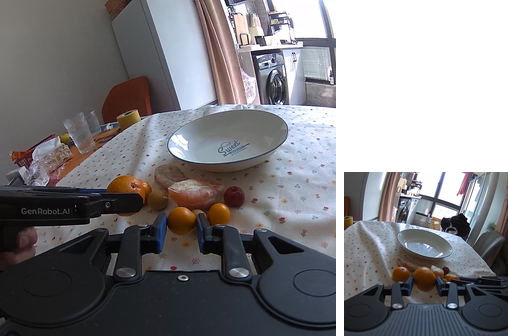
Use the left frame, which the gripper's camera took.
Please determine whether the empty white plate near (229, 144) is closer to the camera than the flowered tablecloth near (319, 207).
No
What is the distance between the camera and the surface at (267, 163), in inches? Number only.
10
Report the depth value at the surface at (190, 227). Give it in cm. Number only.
13
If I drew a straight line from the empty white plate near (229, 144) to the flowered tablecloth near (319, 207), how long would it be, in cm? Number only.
20
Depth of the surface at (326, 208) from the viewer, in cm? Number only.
16
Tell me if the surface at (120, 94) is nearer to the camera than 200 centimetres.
Yes
